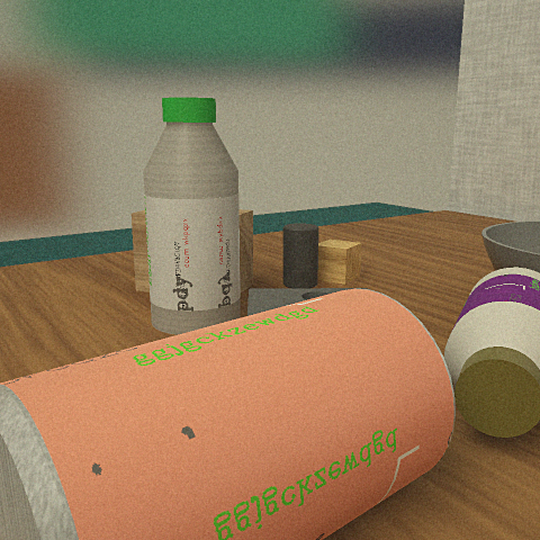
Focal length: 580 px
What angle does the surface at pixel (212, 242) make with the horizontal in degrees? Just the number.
90
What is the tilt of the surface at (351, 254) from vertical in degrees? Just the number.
1
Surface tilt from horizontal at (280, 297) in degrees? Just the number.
0
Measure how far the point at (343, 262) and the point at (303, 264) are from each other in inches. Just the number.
1.4
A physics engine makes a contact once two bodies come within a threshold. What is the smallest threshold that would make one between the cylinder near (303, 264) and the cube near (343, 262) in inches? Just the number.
0.2
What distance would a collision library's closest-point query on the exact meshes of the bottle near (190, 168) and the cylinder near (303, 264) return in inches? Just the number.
2.5
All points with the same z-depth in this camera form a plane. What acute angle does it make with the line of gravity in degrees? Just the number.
15
